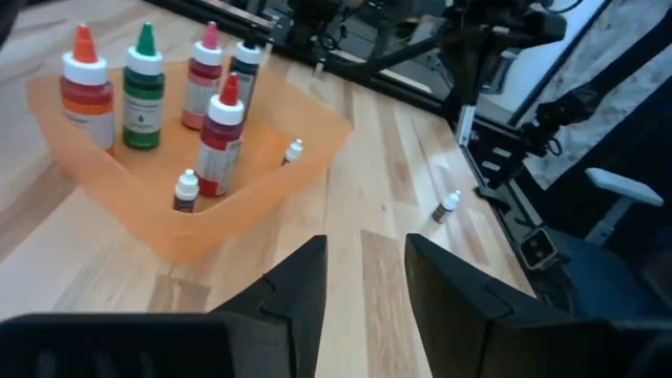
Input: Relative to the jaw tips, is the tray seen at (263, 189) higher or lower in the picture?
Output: higher
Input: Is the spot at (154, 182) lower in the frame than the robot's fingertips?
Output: no
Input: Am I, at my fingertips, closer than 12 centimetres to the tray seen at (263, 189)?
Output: no
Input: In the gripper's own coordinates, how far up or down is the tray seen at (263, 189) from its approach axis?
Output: 4.3 centimetres down
